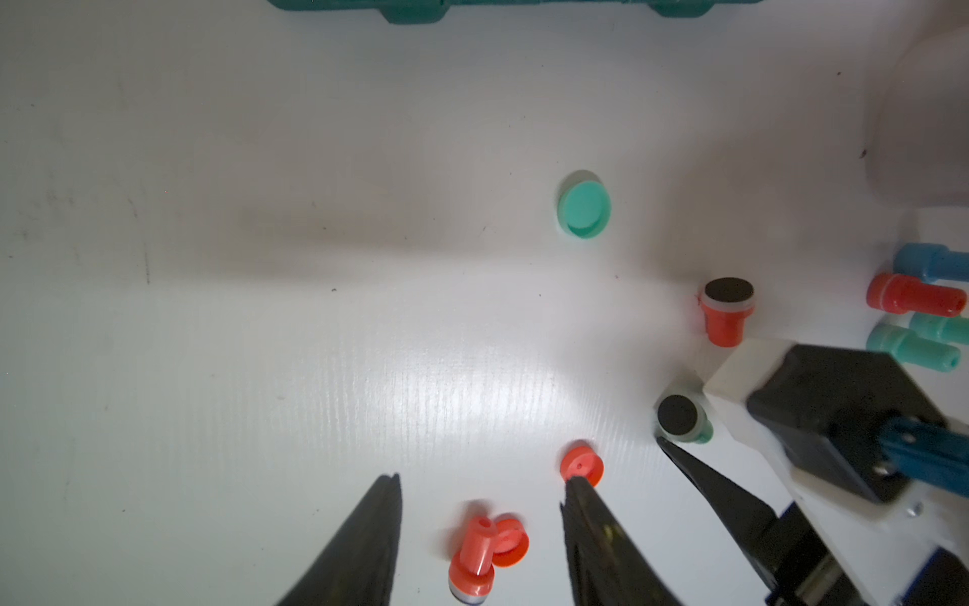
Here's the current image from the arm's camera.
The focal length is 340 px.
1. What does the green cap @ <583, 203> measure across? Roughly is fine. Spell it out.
three centimetres
